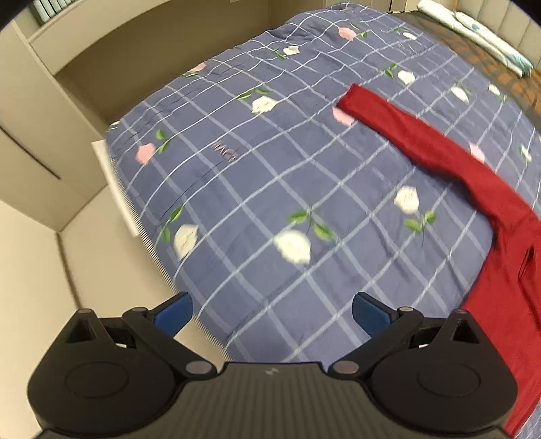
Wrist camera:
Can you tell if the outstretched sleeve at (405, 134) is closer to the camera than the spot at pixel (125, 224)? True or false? true
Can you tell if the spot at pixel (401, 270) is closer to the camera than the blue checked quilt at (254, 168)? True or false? true
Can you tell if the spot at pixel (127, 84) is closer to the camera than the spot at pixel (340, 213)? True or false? false
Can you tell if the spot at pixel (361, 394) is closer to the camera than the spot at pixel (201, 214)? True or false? true
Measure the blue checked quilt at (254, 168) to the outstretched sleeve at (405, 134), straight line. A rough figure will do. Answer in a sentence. The Euclidean distance from the blue checked quilt at (254, 168) to the outstretched sleeve at (405, 134) measures 29cm.
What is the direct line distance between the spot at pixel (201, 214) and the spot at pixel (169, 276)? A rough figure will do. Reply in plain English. Straight-line distance, the spot at pixel (201, 214) to the spot at pixel (169, 276): 11cm.
